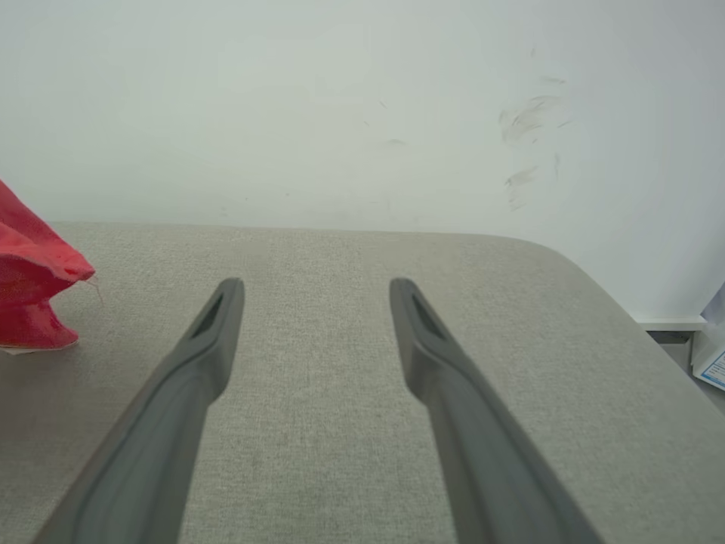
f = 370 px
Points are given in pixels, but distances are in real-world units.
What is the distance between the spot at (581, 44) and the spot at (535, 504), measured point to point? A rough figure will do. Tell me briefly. Close to 643 mm.
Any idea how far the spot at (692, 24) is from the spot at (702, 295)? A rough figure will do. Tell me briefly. The distance is about 543 mm.
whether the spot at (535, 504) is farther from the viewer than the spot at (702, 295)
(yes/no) No.
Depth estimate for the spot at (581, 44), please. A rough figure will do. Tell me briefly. It's 527 mm away.
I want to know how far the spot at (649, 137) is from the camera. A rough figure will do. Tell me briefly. It's roughly 616 mm from the lens.
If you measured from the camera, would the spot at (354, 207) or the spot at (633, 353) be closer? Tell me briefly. The spot at (633, 353) is nearer the lens.
